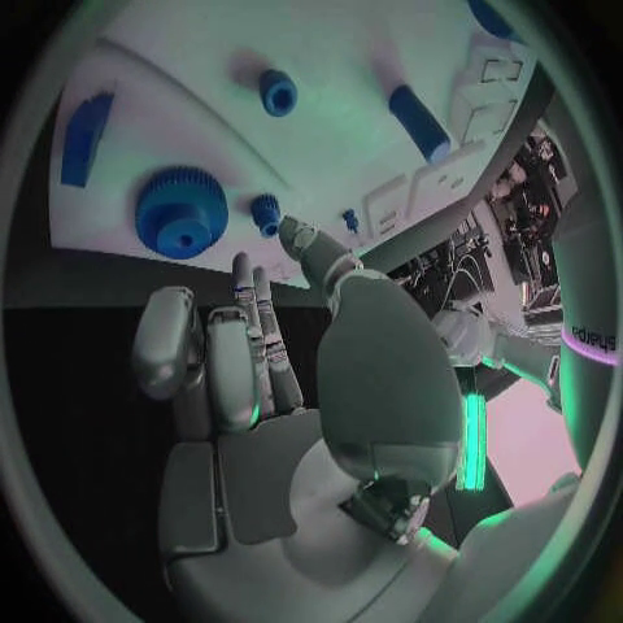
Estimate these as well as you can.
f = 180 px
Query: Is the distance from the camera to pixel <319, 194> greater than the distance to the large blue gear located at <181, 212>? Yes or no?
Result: yes
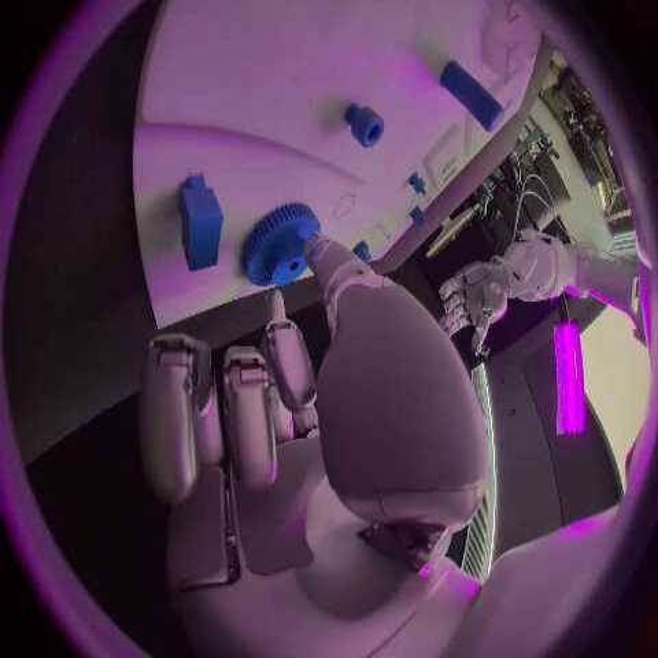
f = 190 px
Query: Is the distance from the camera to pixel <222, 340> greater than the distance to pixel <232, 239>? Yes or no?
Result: yes
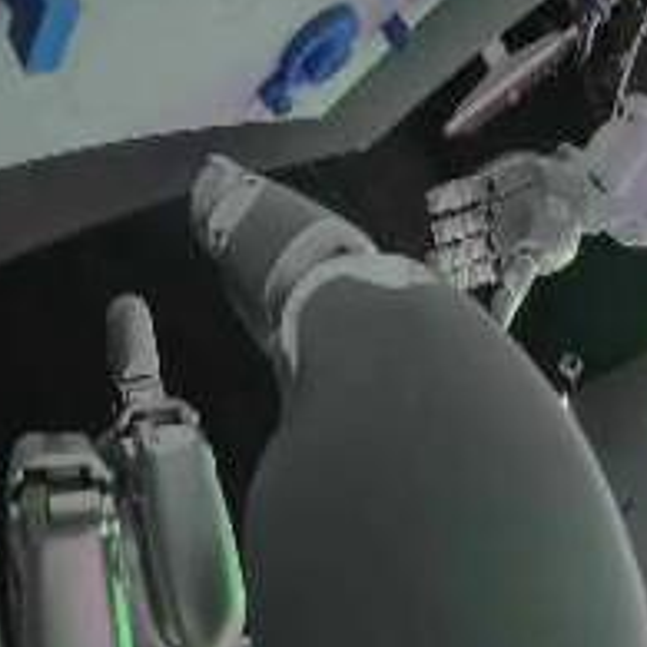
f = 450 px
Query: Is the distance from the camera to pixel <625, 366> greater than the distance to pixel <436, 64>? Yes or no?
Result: yes
